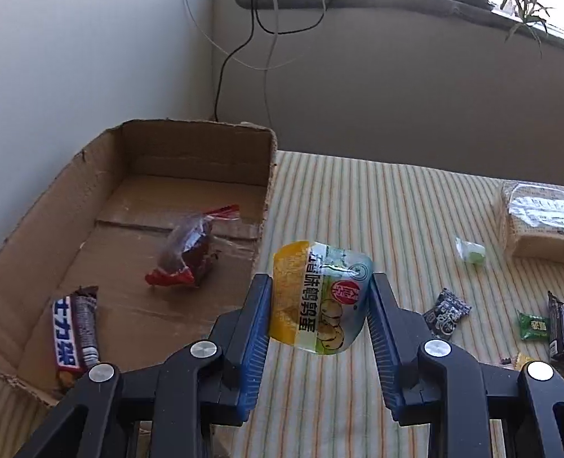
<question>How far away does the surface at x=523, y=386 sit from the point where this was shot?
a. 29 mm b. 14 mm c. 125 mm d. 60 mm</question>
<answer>d. 60 mm</answer>
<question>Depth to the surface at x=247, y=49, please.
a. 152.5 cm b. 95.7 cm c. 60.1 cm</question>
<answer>c. 60.1 cm</answer>
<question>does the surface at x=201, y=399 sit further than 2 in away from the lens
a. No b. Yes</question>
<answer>b. Yes</answer>
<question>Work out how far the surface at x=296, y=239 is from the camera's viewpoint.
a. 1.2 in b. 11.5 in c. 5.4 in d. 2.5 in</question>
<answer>b. 11.5 in</answer>
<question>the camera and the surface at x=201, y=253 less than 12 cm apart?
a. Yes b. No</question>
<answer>b. No</answer>
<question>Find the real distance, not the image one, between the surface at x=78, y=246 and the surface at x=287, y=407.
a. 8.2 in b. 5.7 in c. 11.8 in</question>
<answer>a. 8.2 in</answer>
